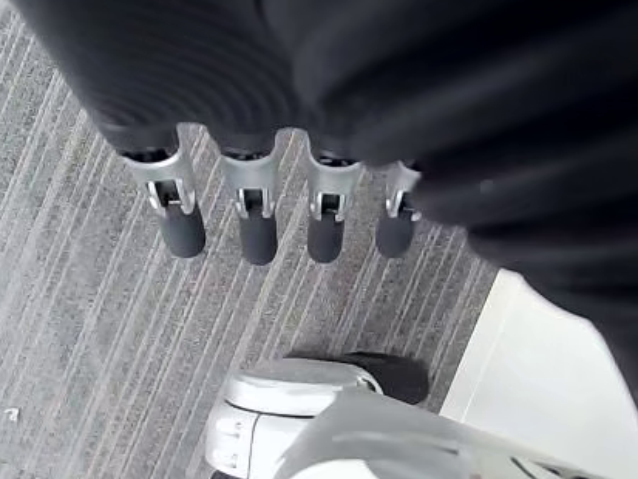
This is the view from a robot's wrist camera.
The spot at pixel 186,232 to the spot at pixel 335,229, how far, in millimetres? 72 mm
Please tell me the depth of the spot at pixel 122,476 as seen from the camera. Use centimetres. 55.6 cm
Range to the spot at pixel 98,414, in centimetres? 56.4 cm
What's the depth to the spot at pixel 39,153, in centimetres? 59.8 cm
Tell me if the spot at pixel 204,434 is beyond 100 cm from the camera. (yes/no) no
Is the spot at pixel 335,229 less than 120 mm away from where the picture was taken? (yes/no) no
